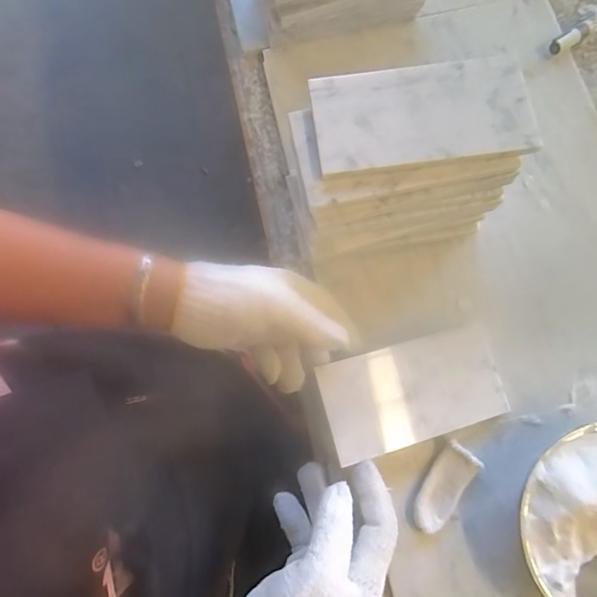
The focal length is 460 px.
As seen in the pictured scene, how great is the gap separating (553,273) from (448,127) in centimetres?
18.2

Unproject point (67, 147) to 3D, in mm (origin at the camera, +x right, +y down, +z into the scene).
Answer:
(-719, -469, 1429)

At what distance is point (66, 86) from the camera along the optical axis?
145.4cm

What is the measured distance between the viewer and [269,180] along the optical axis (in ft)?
1.493

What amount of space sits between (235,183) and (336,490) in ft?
3.750

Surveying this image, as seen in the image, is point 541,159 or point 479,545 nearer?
point 479,545

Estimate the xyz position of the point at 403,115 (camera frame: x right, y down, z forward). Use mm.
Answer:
(75, -130, 326)

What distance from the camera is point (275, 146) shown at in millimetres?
460

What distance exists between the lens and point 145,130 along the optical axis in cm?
144.7

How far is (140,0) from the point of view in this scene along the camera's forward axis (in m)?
1.596

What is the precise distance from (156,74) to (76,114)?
0.296 metres

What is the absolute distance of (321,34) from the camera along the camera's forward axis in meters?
0.463

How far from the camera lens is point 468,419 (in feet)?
1.203

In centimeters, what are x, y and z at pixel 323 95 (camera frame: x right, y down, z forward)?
(1.8, -14.6, 33.2)

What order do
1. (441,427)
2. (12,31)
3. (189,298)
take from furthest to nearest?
(12,31) → (441,427) → (189,298)

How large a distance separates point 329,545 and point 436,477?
0.381ft

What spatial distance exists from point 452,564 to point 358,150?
0.328 meters

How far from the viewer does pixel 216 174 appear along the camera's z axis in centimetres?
132.8

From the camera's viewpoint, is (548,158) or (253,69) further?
(253,69)

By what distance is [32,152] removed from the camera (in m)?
1.406

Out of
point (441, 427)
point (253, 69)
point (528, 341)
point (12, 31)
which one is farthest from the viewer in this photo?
point (12, 31)

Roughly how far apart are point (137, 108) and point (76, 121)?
7.49 inches

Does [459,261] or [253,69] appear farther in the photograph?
[253,69]
